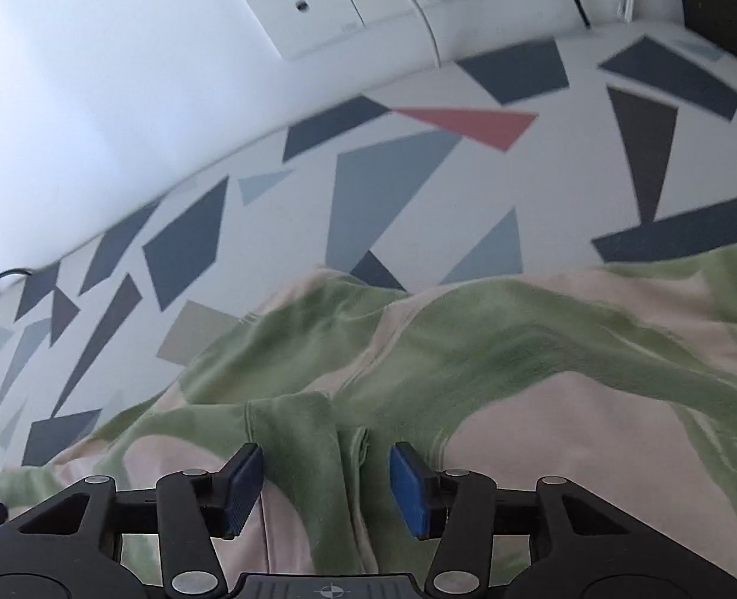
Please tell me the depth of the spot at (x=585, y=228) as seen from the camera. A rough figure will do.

approximately 21 cm

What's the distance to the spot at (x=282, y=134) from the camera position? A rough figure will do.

approximately 42 cm

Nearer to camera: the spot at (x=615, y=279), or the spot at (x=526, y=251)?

the spot at (x=615, y=279)

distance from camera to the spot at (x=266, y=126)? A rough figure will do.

approximately 44 cm

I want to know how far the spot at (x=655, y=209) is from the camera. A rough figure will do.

approximately 20 cm

